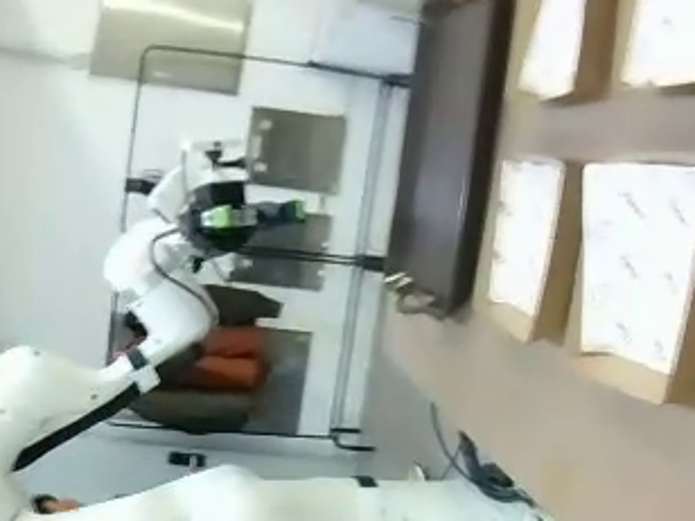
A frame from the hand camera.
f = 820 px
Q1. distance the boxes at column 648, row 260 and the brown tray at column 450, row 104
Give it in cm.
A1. about 49.7 cm

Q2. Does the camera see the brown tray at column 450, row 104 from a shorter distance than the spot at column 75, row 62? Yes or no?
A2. yes

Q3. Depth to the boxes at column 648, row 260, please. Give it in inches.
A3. about 20.0 in

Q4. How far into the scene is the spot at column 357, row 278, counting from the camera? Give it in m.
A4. about 4.584 m

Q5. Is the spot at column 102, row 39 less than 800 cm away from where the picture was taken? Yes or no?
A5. yes

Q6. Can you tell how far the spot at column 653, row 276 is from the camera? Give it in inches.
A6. about 19.8 in

